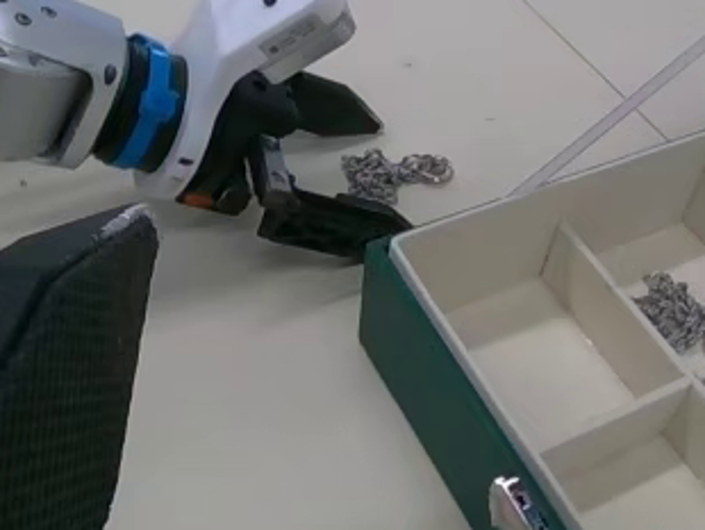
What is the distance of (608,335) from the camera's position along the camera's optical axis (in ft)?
1.117

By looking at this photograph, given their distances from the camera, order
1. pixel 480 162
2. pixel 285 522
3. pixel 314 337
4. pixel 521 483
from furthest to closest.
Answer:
pixel 480 162 → pixel 314 337 → pixel 285 522 → pixel 521 483

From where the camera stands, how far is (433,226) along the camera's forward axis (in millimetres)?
314

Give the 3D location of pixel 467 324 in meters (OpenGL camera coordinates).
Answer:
(0.046, -0.023, -0.354)

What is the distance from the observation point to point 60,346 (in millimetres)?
74

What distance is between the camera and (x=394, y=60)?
47.2cm

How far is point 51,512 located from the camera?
7.4 centimetres

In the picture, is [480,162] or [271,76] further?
[480,162]

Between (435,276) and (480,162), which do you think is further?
(480,162)

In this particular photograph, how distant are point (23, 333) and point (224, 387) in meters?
0.272

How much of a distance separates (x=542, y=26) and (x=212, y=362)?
11.26 inches

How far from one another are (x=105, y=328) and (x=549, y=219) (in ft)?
0.906

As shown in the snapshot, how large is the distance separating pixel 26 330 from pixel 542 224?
0.954 feet

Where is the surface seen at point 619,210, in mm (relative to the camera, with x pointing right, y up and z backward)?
(110, 22, -359)

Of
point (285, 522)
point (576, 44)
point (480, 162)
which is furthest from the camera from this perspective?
point (576, 44)

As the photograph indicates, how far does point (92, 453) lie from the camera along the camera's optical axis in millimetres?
84

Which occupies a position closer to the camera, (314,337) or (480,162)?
(314,337)

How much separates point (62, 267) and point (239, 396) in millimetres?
262

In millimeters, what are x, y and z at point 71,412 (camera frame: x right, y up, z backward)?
(-24, -12, -77)

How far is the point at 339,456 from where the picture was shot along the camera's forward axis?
1.056ft

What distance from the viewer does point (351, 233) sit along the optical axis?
0.356 metres

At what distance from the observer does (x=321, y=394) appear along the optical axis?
1.106 feet

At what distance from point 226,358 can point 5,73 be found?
130mm
